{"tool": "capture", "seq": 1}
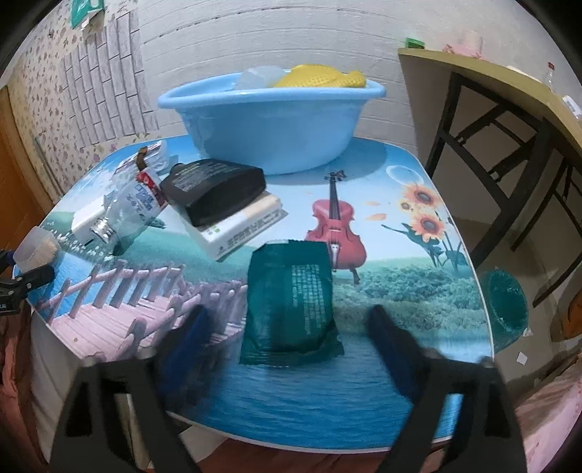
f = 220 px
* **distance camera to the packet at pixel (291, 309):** 117 mm
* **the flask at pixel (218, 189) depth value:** 130 mm
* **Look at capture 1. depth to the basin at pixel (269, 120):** 152 mm
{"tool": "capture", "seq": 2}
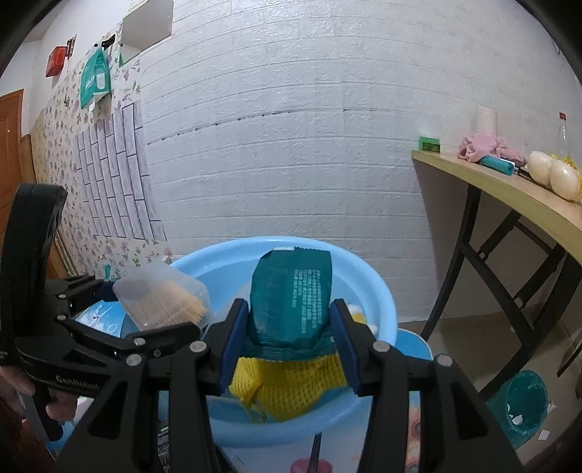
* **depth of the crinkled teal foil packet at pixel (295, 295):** 123 mm
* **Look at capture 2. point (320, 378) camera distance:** 116 mm
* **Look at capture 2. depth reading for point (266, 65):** 475 mm
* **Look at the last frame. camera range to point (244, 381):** 135 mm
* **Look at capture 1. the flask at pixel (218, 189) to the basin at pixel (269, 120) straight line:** 71 mm
